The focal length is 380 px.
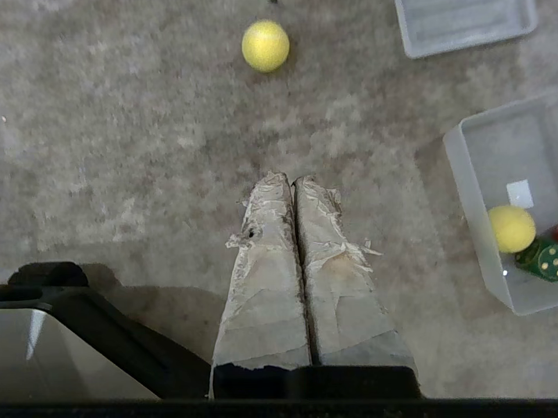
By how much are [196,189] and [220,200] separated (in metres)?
0.040

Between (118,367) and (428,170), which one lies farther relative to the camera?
(428,170)

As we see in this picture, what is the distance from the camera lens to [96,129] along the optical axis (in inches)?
22.35

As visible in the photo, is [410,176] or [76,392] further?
[410,176]

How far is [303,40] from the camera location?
0.558m

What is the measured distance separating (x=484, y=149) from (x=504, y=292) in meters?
0.206

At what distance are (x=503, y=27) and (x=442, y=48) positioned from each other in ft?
0.304

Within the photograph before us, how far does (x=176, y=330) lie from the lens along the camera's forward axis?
0.581 m

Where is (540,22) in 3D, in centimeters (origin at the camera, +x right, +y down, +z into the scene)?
(37.4, -26.9, 55.5)

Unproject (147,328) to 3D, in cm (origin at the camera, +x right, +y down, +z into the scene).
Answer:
(-20.3, 18.5, 56.3)

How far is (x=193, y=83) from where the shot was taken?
563 millimetres

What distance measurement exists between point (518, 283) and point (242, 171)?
431 millimetres

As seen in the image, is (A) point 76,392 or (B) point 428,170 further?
(B) point 428,170

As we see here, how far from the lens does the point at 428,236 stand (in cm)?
56.7

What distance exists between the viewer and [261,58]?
51.6 centimetres

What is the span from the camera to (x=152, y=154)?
1.863 ft

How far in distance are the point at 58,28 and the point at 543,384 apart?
91.8 cm

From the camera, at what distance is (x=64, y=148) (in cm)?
57.0

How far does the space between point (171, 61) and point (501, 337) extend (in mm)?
648

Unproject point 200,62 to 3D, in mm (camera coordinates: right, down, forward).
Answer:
(-120, -222, 561)

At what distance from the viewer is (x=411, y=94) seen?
0.559 m
